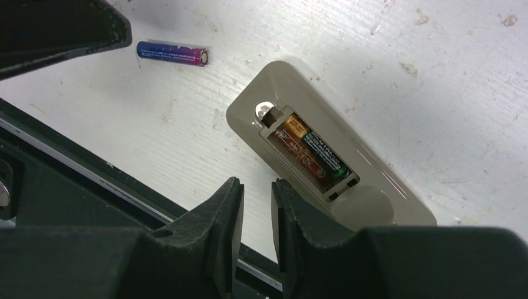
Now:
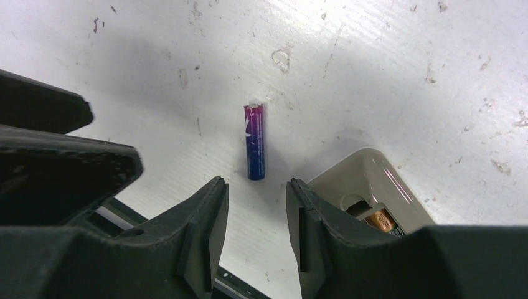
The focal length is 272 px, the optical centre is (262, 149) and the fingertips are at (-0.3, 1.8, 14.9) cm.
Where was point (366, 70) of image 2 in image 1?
out of view
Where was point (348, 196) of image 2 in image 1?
[261, 104]
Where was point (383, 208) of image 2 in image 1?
[293, 112]
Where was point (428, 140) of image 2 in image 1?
[340, 48]
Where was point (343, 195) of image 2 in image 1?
[256, 104]
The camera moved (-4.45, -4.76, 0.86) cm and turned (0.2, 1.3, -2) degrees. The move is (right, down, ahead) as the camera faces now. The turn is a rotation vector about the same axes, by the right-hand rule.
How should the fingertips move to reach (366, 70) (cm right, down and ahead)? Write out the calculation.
Same point in image 1: out of view, so can't triangulate
Depth by eye ≈ 13.4 cm
Right of the camera = (x - centre x) * depth / focal length = (366 - 262) * 13.4 / 272 = 5.1 cm
Down from the camera = (y - centre y) * depth / focal length = (70 - 149) * 13.4 / 272 = -3.9 cm
Offset = (right, down, depth) - fingertips = (5.1, -3.9, 13.4) - (-0.3, 1.8, 14.9) = (5.4, -5.7, -1.5) cm
Would the fingertips close on that exact spot? no
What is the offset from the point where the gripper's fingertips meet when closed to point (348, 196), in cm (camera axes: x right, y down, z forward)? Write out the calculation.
Same point in image 1: (261, 104)
Lens distortion: small
Corrected for the turn = (261, 104) rotated by (-0.2, -1.3, 2) degrees = (256, 105)
Shift in x = 256 - 348 = -92 px
Pixels from centre = 256 - 262 = -6 px
Depth = (focal length * move right - pixels from centre * move ahead) / shift = (272 * (-4.45) - (-6) * 0.86) / (-92) = (-1210.4 - (-5.16)) / (-92) = -1205.24 / (-92) = 13.1 cm
Right of the camera = (x - centre x) * depth / focal length = (348 - 262) * 13.1 / 272 = 4.1 cm
Down from the camera = (y - centre y) * depth / focal length = (196 - 149) * 13.1 / 272 = 2.3 cm
Offset = (right, down, depth) - fingertips = (4.1, 2.3, 13.1) - (-0.3, 1.8, 14.9) = (4.4, 0.5, -1.8) cm
Would the fingertips close on that exact spot? maybe
